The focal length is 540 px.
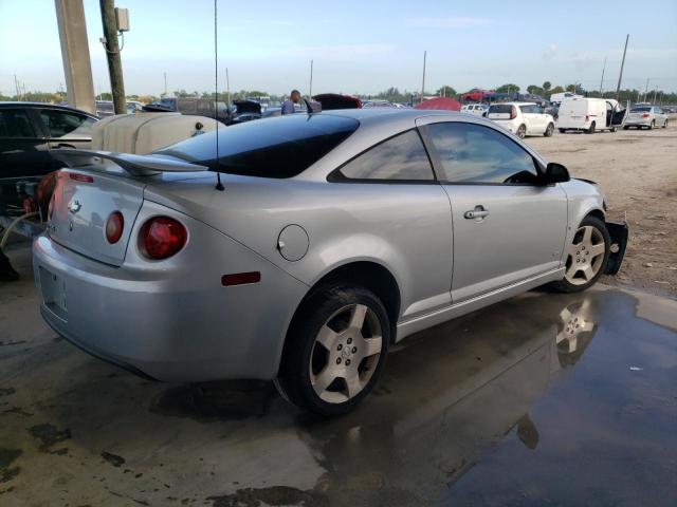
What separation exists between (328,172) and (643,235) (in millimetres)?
5484

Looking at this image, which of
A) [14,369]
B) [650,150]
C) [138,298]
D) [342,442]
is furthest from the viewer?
[650,150]

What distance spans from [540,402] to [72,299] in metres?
2.43

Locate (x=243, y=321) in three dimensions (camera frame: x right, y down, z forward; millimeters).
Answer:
(-402, 289, 2301)

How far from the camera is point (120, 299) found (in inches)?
86.4

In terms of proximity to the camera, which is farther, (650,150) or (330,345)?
(650,150)

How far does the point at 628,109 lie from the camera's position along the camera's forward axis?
105ft

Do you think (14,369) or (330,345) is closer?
(330,345)

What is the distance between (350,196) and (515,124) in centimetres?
2150

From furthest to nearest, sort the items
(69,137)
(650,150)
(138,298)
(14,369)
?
1. (650,150)
2. (69,137)
3. (14,369)
4. (138,298)

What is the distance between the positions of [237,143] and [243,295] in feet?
3.80

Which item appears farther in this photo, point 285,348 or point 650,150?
point 650,150

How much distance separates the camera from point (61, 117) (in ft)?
22.0

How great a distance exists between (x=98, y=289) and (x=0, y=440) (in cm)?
97

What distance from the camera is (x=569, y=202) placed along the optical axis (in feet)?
13.3

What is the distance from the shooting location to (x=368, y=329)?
286cm

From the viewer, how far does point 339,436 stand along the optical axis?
2639 millimetres

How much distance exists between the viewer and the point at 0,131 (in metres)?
6.14

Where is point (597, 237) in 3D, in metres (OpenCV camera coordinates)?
(2.21, -0.14, 4.64)

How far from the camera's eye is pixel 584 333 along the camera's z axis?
12.8 ft

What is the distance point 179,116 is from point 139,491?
423cm

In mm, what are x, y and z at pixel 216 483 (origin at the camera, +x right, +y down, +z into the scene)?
(-516, 971, 2289)

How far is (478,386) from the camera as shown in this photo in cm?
314
